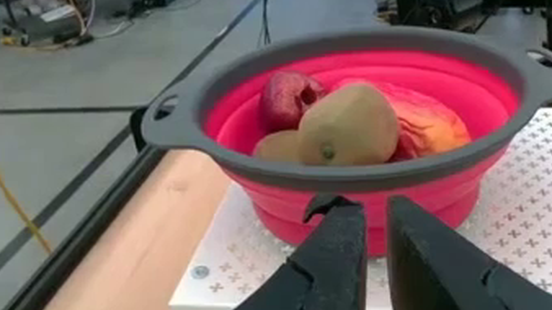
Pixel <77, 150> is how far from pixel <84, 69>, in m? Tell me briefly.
About 1.22 m.

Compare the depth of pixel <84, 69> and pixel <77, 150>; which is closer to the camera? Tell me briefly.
pixel <77, 150>

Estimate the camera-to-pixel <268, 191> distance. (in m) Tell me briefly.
It's 0.24 m away.

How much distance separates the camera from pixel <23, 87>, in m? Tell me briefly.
3.53 m.

